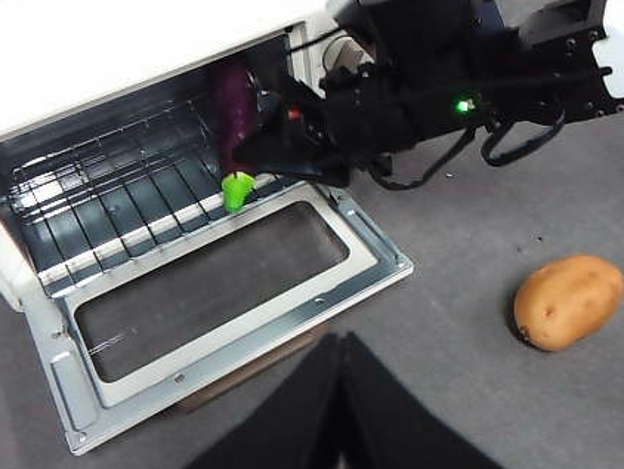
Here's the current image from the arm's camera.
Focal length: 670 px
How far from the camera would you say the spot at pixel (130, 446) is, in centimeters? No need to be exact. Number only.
53

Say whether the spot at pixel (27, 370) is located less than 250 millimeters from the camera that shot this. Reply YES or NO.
NO.

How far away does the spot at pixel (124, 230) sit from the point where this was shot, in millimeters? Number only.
617

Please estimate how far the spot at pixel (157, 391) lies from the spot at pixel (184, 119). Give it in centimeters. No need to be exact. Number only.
31

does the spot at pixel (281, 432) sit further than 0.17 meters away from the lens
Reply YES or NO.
NO.

